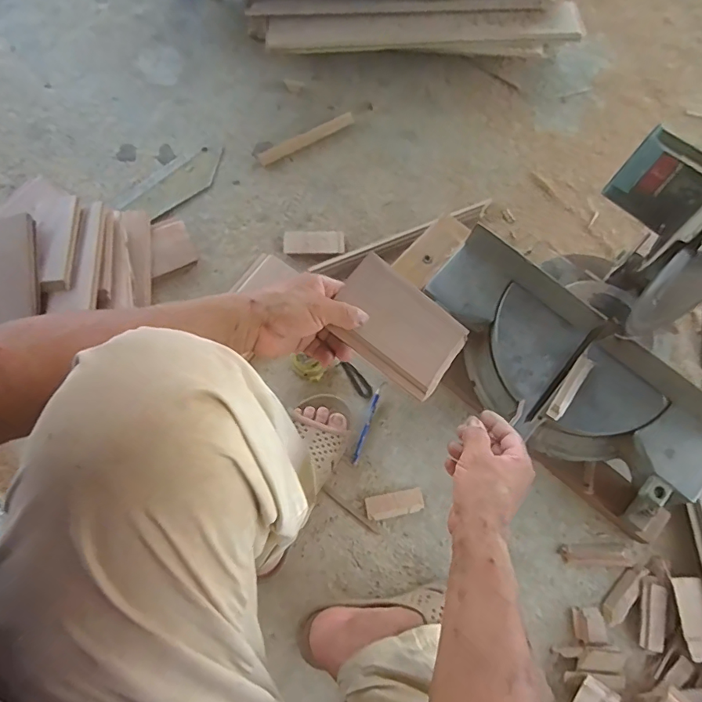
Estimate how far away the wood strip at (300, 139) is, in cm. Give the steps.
Edges: (258, 161), (352, 117)
Real size across the view: about 19.2 cm
Apparent size = sqrt((352 - 258)^2 + (161 - 117)^2) = 104 px
Focal length: about 470 px
Depth = focal length * real size / apparent size = 470 * 19.2 / 104 = 86.8 cm
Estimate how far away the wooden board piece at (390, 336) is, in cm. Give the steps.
Edges: (345, 281), (449, 367)
Real size across the view: about 14.9 cm
Apparent size = sqrt((449 - 345)^2 + (367 - 281)^2) = 135 px
Depth = focal length * real size / apparent size = 470 * 14.9 / 135 = 51.9 cm
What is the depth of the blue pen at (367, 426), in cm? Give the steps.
Edges: (379, 388), (353, 464)
Real size across the view: about 12.3 cm
Apparent size = sqrt((379 - 353)^2 + (464 - 388)^2) = 80 px
Depth = focal length * real size / apparent size = 470 * 12.3 / 80 = 72.3 cm
